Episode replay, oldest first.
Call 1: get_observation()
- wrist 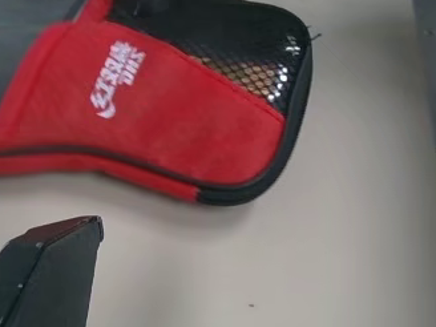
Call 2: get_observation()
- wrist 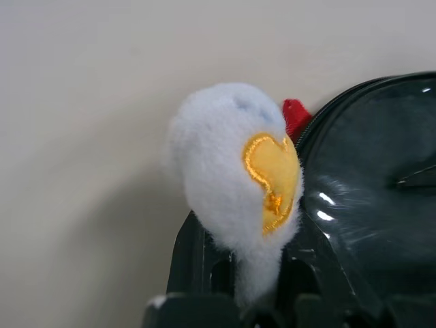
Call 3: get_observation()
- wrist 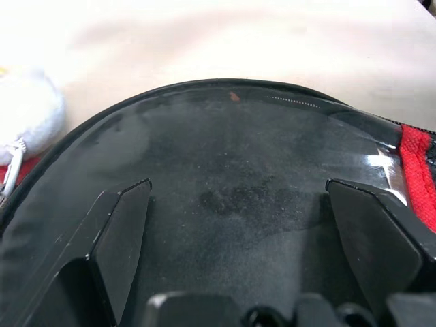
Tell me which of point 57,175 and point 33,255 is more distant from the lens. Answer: point 57,175
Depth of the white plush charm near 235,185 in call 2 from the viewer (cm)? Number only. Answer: 5.8
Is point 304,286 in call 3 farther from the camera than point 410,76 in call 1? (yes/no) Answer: no
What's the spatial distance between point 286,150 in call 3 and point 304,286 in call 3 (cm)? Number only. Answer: 6.0
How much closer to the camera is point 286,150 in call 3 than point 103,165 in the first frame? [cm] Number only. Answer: 8.7
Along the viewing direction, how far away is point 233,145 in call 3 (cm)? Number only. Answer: 12.8
